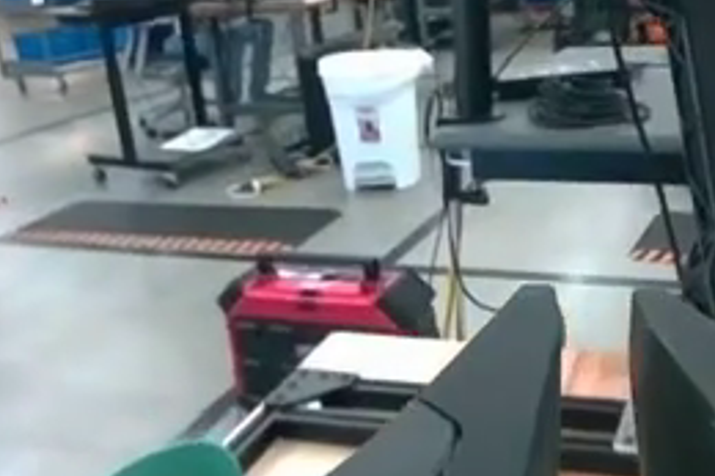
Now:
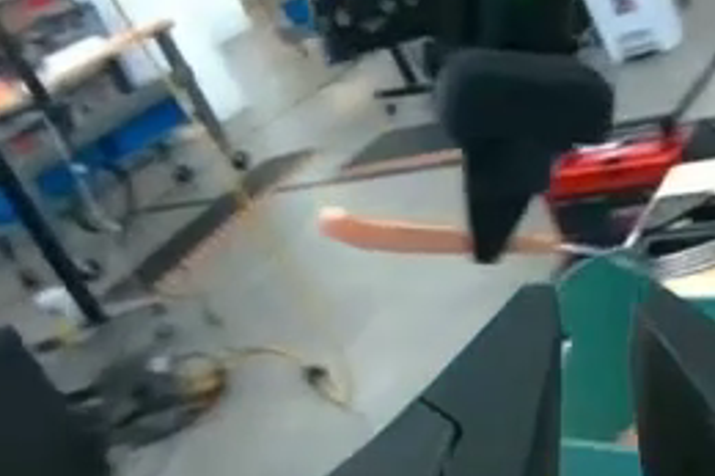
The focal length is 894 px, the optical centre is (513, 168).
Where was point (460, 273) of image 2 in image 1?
[121, 376]
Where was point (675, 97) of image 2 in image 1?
[392, 241]
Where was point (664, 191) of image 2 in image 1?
[312, 361]
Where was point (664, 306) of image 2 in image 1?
on the gripper
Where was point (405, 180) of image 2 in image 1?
[87, 258]
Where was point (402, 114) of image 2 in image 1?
[115, 185]
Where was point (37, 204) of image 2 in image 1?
out of view
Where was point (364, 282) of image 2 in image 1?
[2, 364]
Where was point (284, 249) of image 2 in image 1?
out of view
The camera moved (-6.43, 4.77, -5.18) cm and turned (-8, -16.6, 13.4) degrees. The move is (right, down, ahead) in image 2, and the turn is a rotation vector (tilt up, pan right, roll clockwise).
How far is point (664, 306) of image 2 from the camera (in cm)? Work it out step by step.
Match in image 1: it moves with the camera, so can't triangulate
Estimated depth ≈ 9.8 cm
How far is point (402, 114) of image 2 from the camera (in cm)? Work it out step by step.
Match in image 1: (115, 185)
Lens distortion: small
Corrected for the turn = (115, 185) rotated by (8, 16.6, -13.4) degrees = (394, 120)
Shift in x = 394 − 402 = -8 px, too small to triangulate
Estimated depth ≈ 479.9 cm
